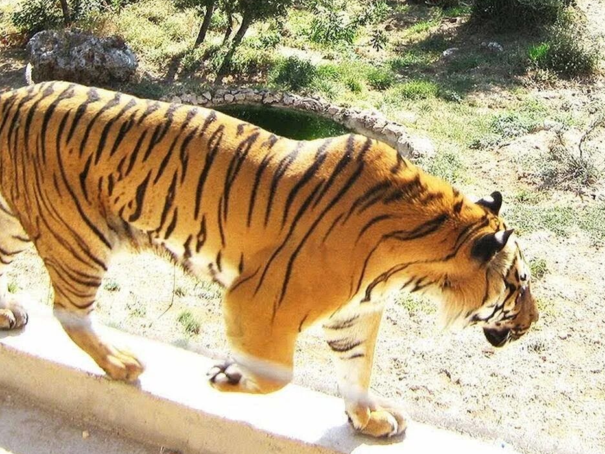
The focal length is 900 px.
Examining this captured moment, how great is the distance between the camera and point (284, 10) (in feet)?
32.9

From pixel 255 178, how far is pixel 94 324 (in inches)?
39.5

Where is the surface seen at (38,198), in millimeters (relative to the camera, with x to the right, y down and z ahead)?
(-1033, -111, 3499)

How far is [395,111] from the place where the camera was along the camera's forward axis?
9236mm

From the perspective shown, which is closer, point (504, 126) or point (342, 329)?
point (342, 329)

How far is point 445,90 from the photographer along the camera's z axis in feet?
32.3

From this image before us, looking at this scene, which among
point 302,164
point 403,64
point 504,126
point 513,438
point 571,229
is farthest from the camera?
point 403,64

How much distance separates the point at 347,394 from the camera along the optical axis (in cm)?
368

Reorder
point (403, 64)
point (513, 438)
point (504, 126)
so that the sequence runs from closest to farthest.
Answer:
point (513, 438) → point (504, 126) → point (403, 64)

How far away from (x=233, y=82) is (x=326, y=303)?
22.2 ft

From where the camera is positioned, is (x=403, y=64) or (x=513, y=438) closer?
(x=513, y=438)

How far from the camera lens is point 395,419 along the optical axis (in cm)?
364

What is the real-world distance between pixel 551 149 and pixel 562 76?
2200 mm

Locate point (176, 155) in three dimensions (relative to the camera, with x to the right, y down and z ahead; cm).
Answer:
(-48, -27, 338)

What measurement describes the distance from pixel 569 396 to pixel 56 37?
249 inches

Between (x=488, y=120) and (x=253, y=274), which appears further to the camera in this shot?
(x=488, y=120)

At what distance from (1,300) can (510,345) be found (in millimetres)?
3440

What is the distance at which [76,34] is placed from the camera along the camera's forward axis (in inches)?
366

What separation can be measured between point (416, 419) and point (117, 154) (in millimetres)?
1846

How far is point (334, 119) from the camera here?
901cm

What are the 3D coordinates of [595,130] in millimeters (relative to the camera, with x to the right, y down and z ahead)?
(2833, -938, 8905)

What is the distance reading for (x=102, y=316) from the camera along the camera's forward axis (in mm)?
5718

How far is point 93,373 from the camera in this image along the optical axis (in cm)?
365
